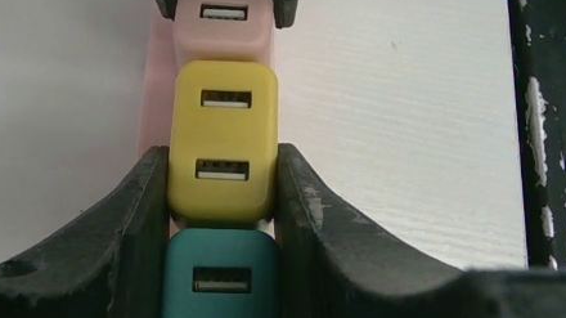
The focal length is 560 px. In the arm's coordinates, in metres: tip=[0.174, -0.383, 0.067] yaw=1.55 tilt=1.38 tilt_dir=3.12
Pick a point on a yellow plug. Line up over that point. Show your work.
Yellow plug: at (224, 139)
Where the gripper would land: (224, 156)
Error right in the picture: about 0.000 m
Error up in the picture: about -0.004 m
Picture right, in the arm's axes = (cos(yaw), sin(yaw)) = (cos(1.55), sin(1.55)) = (0.021, 1.000)
Picture up, in the arm's axes = (-sin(yaw), cos(yaw)) = (-1.000, 0.021)
Move = error right * picture right + error up * picture up = 0.000 * (0.021, 1.000) + (-0.004) * (-1.000, 0.021) = (0.004, 0.000) m
Goal = tip + move = (0.174, -0.383) + (0.004, 0.000) = (0.178, -0.383) m
Length of the move = sqrt(0.004^2 + 0.000^2) = 0.004 m
Lined up before moving (within 0.02 m)? 0.004 < 0.02, so yes
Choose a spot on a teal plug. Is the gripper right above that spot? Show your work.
Teal plug: at (220, 285)
Where the gripper would land: (224, 156)
Error right in the picture: about -0.001 m
Error up in the picture: about -0.036 m
Picture right, in the arm's axes = (cos(yaw), sin(yaw)) = (cos(1.55), sin(1.55)) = (0.021, 1.000)
Picture up, in the arm's axes = (-sin(yaw), cos(yaw)) = (-1.000, 0.021)
Move = error right * picture right + error up * picture up = -0.001 * (0.021, 1.000) + (-0.036) * (-1.000, 0.021) = (0.036, -0.002) m
Goal = tip + move = (0.174, -0.383) + (0.036, -0.002) = (0.210, -0.385) m
Length of the move = sqrt(0.036^2 + (-0.002)^2) = 0.036 m
Lined up (within 0.02 m)? 0.036 >= 0.02, so no
